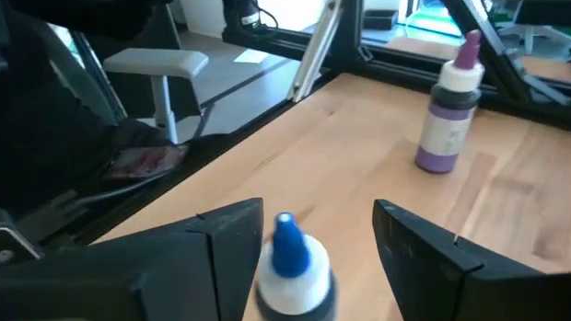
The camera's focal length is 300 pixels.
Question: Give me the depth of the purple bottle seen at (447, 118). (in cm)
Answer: 23.3 cm

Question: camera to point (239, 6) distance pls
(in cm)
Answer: 54.6 cm

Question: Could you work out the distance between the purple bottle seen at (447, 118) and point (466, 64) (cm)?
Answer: 4.2 cm

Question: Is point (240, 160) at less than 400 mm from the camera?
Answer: Yes

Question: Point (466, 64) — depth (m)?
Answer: 0.213 m

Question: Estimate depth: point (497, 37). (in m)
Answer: 0.304 m

